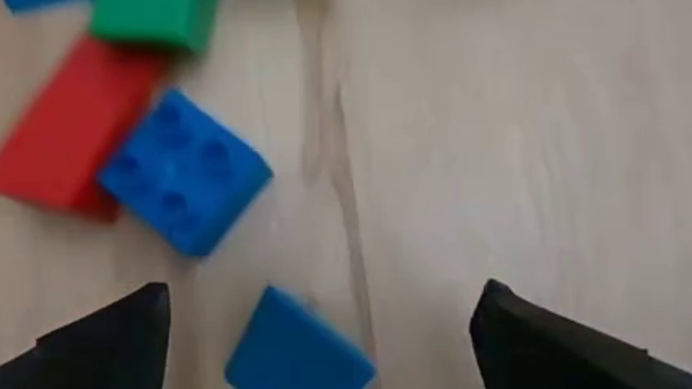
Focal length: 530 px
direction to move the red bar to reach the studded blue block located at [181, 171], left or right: right
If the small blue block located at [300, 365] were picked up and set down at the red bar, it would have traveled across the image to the left.
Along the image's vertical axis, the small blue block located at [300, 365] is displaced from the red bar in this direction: down.
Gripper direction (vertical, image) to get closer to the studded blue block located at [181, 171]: up.
